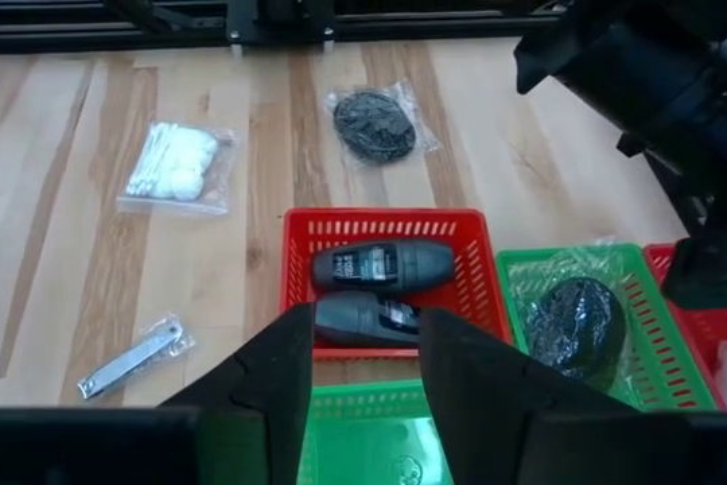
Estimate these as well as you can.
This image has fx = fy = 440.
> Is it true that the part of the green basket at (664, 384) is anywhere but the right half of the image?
no
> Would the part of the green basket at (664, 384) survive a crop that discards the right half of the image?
no
